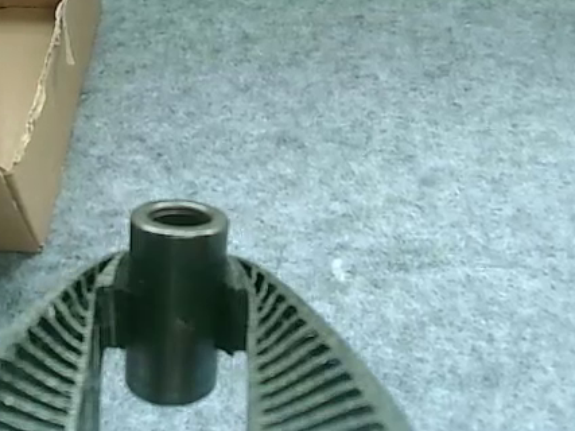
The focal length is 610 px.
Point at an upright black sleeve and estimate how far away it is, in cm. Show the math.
Position in the image: (175, 330)
Endpoints: (112, 300), (244, 305)
Apparent size = √((244 - 112)² + (305 - 300)²) = 132 px
Real size ≈ 2.4 cm
Distance = focal length · real size / apparent size = 610 · 2.4 / 132 = 11.1 cm
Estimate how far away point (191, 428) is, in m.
0.190
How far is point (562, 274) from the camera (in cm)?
21.8
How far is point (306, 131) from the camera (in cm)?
26.4
